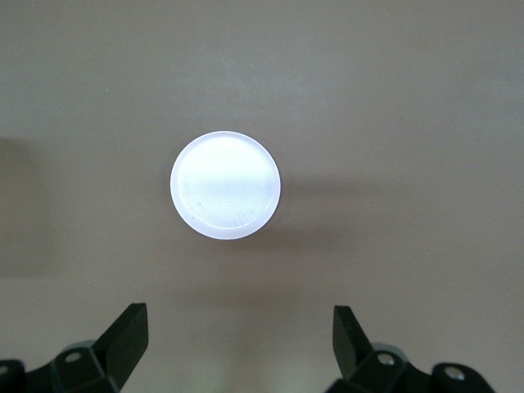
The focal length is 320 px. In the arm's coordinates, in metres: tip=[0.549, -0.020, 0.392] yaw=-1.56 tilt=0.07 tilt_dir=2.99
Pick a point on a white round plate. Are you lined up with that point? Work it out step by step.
White round plate: at (224, 184)
Spot straight below the gripper: (257, 191)
Error right in the picture ≈ -0.057 m
Error up in the picture ≈ 0.013 m
Picture right, in the arm's axes = (cos(yaw), sin(yaw)) = (cos(-1.56), sin(-1.56)) = (0.011, -1.000)
Picture up, in the arm's axes = (-sin(yaw), cos(yaw)) = (1.000, 0.011)
Move = error right × picture right + error up × picture up = -0.057 × (0.011, -1.000) + 0.013 × (1.000, 0.011) = (0.012, 0.057) m
New position = tip + move = (0.549, -0.020) + (0.012, 0.057) = (0.561, 0.037) m
Distance to move = √(0.012² + 0.057²) = 0.058 m
Lined up (within 0.02 m)? 0.058 ≥ 0.02, so no
